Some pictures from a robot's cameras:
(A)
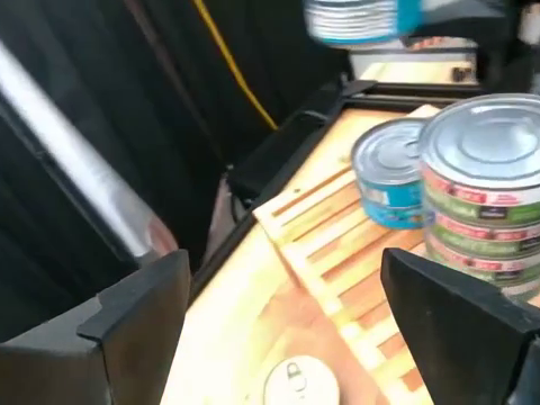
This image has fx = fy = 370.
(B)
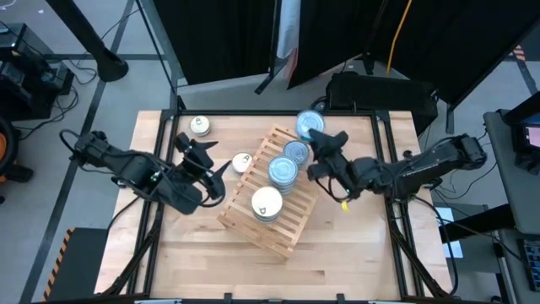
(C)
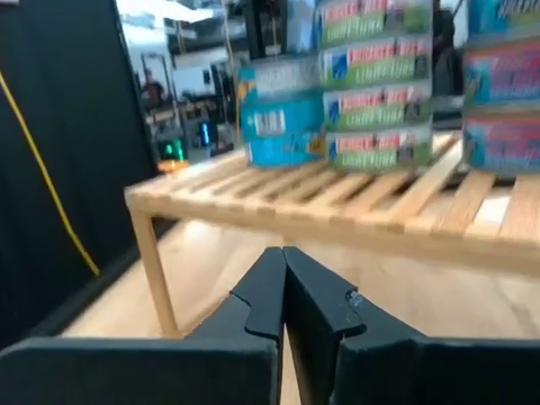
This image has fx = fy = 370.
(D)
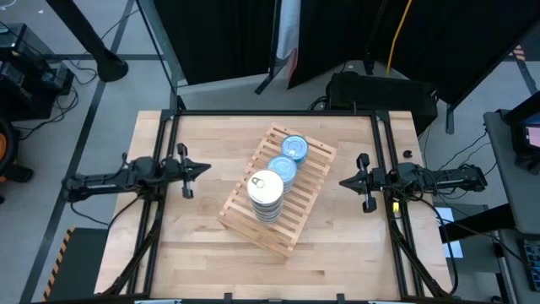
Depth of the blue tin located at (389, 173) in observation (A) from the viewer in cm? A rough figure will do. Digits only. 30
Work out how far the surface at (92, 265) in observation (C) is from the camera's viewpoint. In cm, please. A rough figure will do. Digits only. 179
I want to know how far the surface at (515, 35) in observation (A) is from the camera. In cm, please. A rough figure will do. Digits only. 28
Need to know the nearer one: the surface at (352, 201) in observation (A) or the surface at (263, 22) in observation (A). surface at (352, 201) in observation (A)
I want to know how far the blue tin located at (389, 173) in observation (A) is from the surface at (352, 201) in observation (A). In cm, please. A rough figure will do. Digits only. 10
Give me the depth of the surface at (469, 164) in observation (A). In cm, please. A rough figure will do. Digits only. 22
